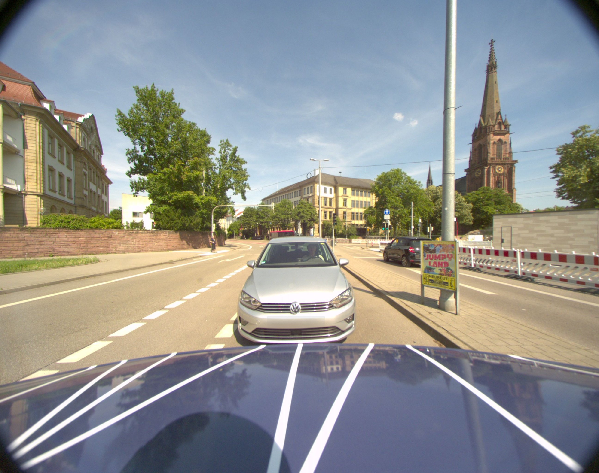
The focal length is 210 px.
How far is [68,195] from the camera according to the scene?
2988 cm

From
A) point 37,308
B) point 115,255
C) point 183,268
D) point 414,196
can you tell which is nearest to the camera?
point 37,308

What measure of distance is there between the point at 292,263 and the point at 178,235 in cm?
2349

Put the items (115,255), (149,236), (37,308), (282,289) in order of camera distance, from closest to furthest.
1. (282,289)
2. (37,308)
3. (115,255)
4. (149,236)

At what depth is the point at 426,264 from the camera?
3.95 m

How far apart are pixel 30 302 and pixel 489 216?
3651 inches

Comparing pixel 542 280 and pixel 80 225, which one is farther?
pixel 80 225

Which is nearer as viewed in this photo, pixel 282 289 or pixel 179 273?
pixel 282 289

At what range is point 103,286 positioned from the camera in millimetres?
7938

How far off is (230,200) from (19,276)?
70.6 feet

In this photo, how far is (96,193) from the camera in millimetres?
40929

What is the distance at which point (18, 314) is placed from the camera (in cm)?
503

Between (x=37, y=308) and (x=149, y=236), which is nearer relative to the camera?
(x=37, y=308)

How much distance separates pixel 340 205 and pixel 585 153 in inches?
2017

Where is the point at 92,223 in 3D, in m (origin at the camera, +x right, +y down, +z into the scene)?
(-17.93, -1.32, 18.09)

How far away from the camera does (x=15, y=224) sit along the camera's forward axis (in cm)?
2211

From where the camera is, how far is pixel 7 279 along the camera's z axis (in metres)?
8.29

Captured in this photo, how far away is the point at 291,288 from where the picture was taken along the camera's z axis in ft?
10.1

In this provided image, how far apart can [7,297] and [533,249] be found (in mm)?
22339

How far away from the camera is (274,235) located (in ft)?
182

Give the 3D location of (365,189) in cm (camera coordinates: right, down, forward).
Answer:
(2369, -1823, 7738)

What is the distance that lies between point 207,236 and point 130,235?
10422 millimetres

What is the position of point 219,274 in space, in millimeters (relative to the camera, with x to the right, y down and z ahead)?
(-3784, 1662, 9779)
